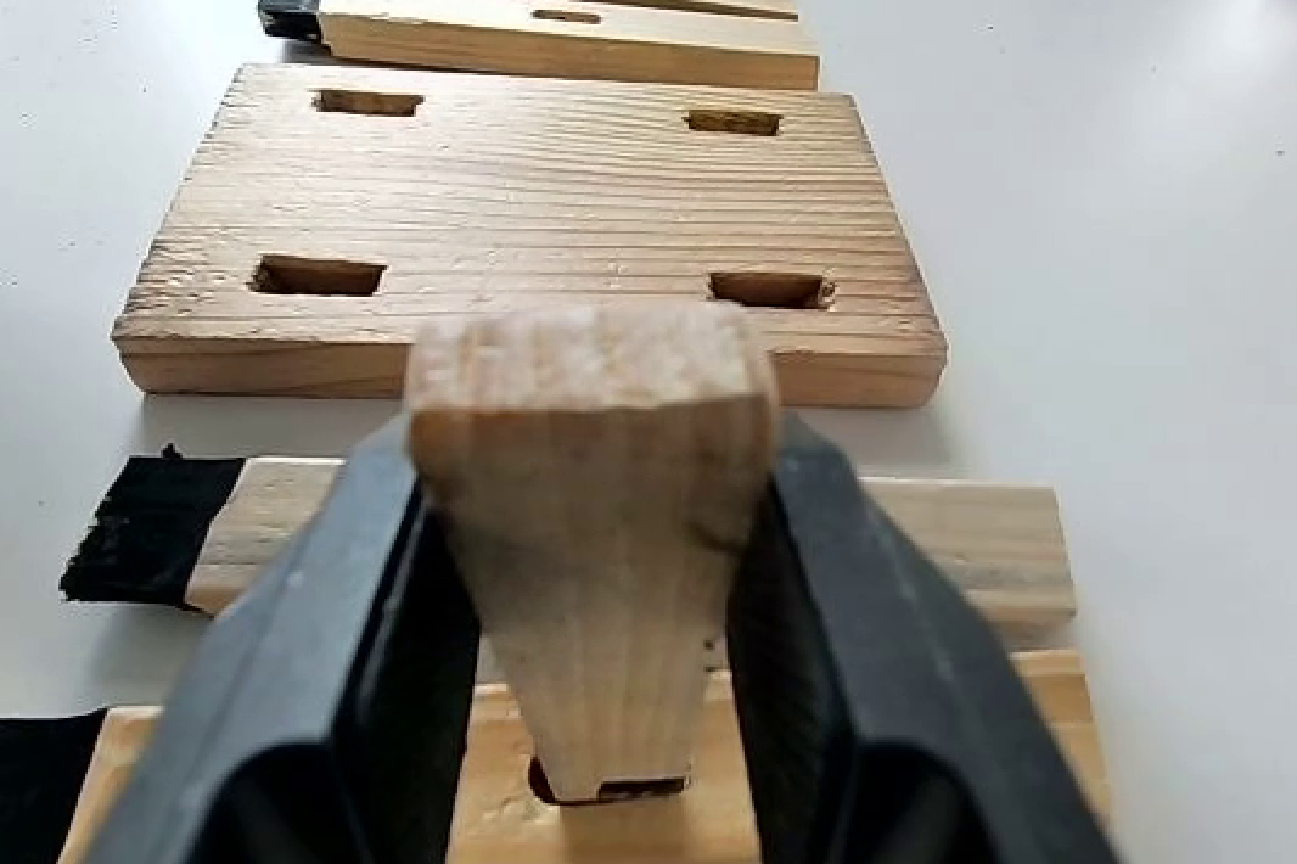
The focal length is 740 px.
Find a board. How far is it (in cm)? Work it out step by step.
Pixel: (358, 205)
Opposite edges: (164, 225), (909, 248)
Apparent size = √((909 - 164)² + (248 - 225)²) = 745 px
True size ≈ 23.4 cm
Distance from the camera = focal length × true size / apparent size = 740 × 23.4 / 745 = 23.2 cm
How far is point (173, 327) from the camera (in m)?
0.203
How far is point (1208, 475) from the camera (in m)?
0.228
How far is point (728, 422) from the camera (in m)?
0.066
